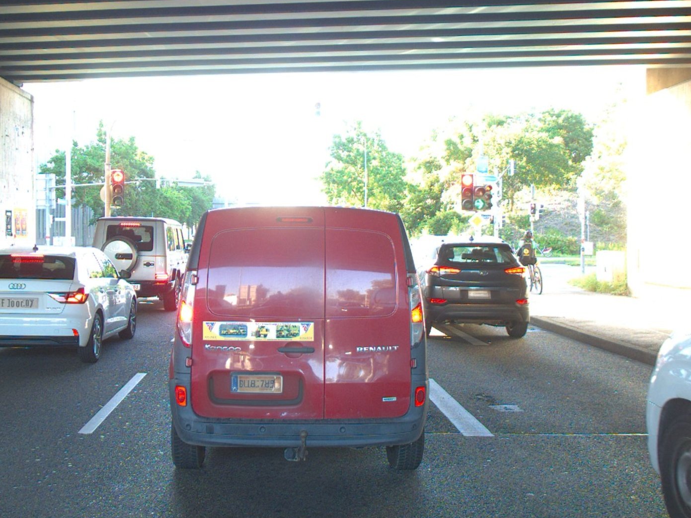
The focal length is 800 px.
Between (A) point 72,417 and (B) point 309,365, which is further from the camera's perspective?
(A) point 72,417

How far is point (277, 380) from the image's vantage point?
5.10m

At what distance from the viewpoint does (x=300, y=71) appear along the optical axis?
18859 millimetres

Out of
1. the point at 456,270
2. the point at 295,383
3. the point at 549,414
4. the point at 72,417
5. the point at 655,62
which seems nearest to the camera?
the point at 295,383

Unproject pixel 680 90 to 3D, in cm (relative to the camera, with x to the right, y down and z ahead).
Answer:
(726, -350, 1780)

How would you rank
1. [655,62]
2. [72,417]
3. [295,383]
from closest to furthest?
[295,383], [72,417], [655,62]

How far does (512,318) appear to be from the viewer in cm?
1289

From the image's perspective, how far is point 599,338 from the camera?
12800mm

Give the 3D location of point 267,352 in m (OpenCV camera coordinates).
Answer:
(-0.49, 0.56, 5.04)

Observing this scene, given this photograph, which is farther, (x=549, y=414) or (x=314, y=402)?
(x=549, y=414)

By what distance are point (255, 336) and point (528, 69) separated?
15.2m

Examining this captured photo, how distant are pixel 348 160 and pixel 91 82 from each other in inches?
2116

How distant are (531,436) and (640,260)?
1392 cm

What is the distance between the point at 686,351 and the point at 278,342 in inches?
93.3

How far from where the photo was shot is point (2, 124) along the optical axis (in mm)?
17359

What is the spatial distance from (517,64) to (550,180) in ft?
184

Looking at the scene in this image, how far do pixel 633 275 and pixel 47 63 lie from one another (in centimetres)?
1466

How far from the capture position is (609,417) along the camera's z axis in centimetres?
754

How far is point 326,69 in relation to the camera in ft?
61.8

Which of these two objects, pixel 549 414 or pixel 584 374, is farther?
pixel 584 374

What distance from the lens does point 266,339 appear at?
507 cm

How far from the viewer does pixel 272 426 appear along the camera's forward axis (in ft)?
16.4

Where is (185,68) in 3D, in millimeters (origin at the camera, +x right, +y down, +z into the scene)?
(-3626, -4129, 17982)
